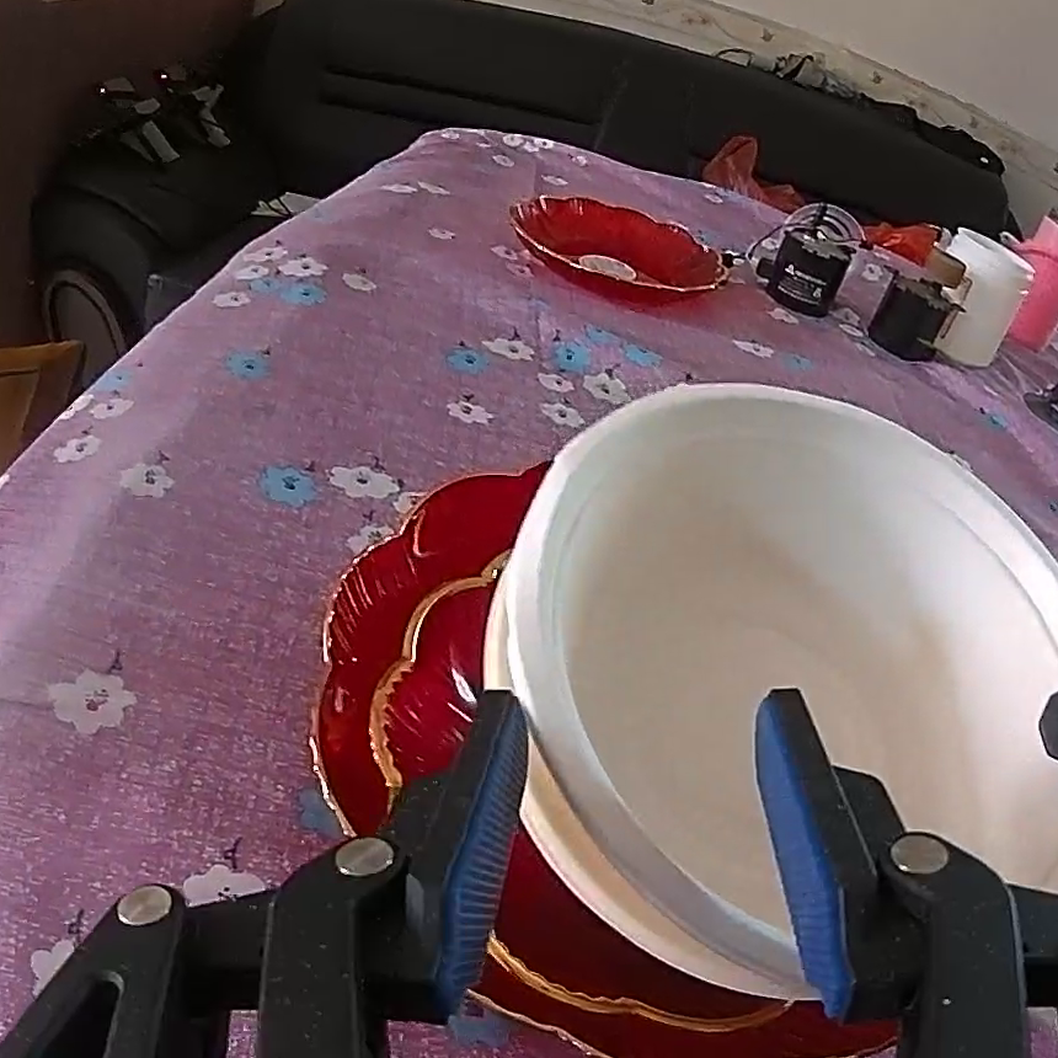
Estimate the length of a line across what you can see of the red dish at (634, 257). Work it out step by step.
Real size ≈ 15.7 cm
Opposite edges: (514, 225), (725, 281)
Apparent size = √((725 - 514)² + (281 - 225)²) = 218 px
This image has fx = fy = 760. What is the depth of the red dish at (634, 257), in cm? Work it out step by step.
Distance = focal length · real size / apparent size = 760 · 15.7 / 218 = 54.7 cm
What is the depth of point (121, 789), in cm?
15.4
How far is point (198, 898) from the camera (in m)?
0.14
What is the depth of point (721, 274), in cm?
52.5
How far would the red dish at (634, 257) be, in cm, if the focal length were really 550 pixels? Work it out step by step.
Distance = focal length · real size / apparent size = 550 · 15.7 / 218 = 39.6 cm
